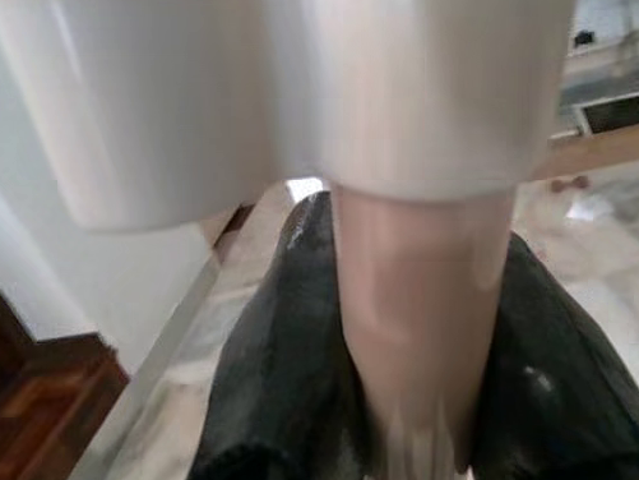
camera depth of pixel (227, 78) - 2.6 inches.
direct distance pixel (385, 150)–pixel (227, 78) - 0.9 inches.
pixel (415, 12) depth - 2.2 inches.
depth reading for pixel (24, 28) - 2.4 inches.
spatial distance pixel (24, 28) to pixel (462, 72) - 2.1 inches.
pixel (385, 150) range from camera - 2.6 inches.
pixel (415, 12)–pixel (140, 135) distance - 1.5 inches.
pixel (140, 135) depth value - 2.6 inches.
